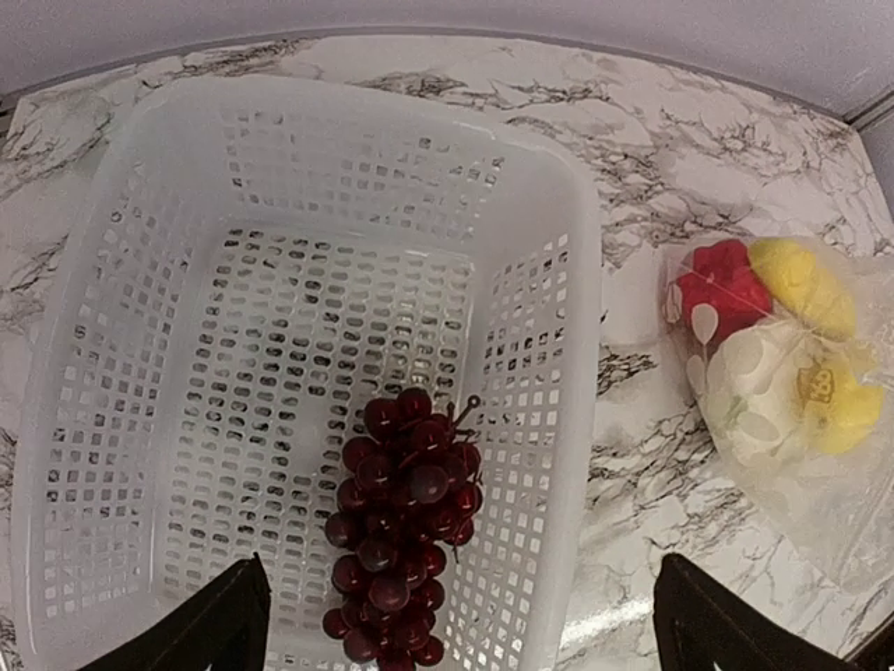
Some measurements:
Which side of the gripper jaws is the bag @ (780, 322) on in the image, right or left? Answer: Right
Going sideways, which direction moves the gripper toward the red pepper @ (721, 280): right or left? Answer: Right
